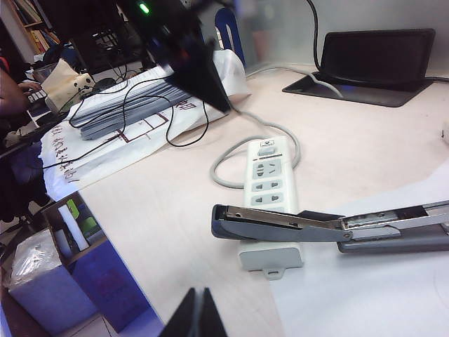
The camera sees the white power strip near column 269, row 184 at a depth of three hundred fifty-seven millimetres.
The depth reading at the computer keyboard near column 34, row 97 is one thousand four hundred eighteen millimetres.
